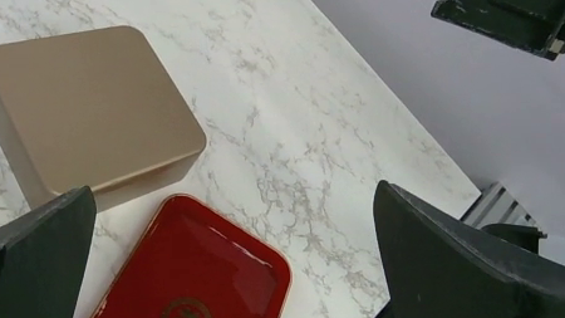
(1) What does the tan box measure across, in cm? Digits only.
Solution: 18.9
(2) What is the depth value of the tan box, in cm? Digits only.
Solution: 49.0
